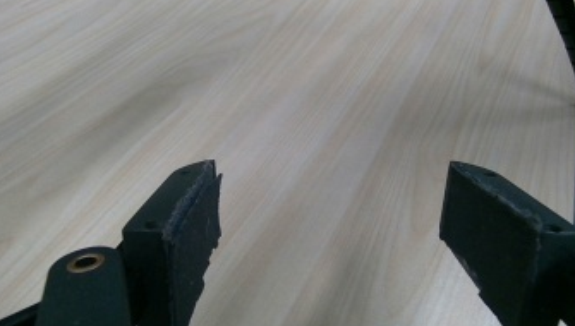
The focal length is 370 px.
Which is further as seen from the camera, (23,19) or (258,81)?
(23,19)

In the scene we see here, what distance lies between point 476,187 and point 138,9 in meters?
0.312

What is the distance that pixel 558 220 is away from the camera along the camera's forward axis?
0.070m

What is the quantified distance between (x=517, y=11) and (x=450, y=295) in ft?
0.938

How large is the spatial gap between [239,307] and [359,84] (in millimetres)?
165

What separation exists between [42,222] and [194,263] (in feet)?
0.473

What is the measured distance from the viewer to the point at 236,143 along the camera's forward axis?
0.718 feet

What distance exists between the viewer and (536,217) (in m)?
0.071

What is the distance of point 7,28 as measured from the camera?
0.959ft

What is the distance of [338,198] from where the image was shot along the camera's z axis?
0.195 m

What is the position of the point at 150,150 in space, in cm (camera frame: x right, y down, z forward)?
(-7.8, -0.7, 21.5)

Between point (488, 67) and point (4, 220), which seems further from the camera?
point (488, 67)

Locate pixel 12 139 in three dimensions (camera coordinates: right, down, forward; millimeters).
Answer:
(-159, -13, 219)

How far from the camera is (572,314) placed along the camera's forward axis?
0.218 ft

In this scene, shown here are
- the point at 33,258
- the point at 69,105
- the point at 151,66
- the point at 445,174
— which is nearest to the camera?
the point at 33,258

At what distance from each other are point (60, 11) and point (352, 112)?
0.839ft

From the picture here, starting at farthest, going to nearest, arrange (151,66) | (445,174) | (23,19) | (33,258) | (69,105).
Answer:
(23,19) → (151,66) → (69,105) → (445,174) → (33,258)

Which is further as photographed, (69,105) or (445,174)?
(69,105)

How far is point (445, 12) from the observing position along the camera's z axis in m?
0.318

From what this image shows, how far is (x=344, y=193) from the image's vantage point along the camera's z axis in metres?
0.197

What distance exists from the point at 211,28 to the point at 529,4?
0.286m

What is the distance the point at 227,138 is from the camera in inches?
8.72

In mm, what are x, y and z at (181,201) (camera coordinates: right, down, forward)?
(-22, 8, 79)
